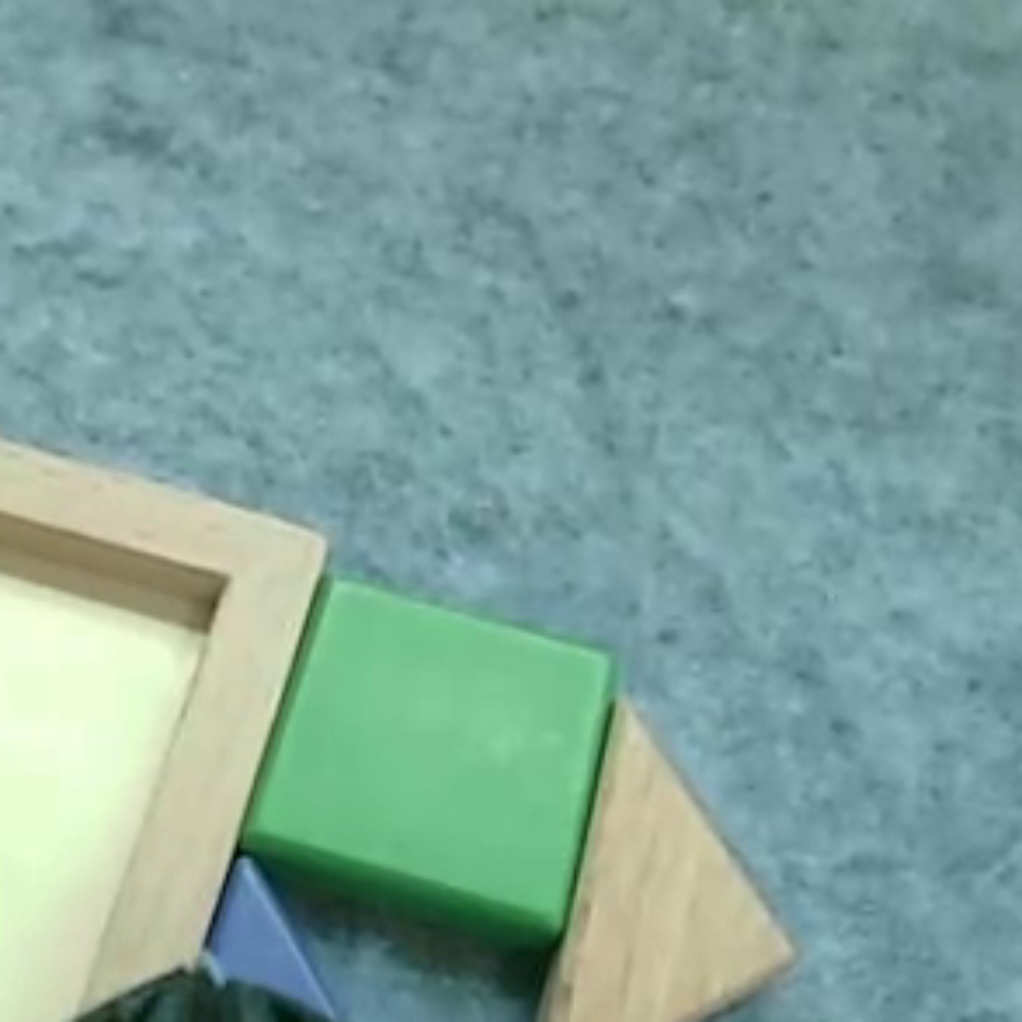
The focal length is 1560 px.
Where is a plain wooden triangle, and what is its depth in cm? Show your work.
Pixel: (648, 912)
Opposite edges: (571, 910), (790, 964)
Size in pixels = sqrt((790 - 571)**2 + (964 - 910)**2) = 226 px
Real size ~ 2.4 cm
Distance = focal length * real size / size in pixels = 1560 * 2.4 / 226 = 16.6 cm
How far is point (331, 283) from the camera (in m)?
0.21
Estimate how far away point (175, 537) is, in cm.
18.2
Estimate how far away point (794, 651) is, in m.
0.19
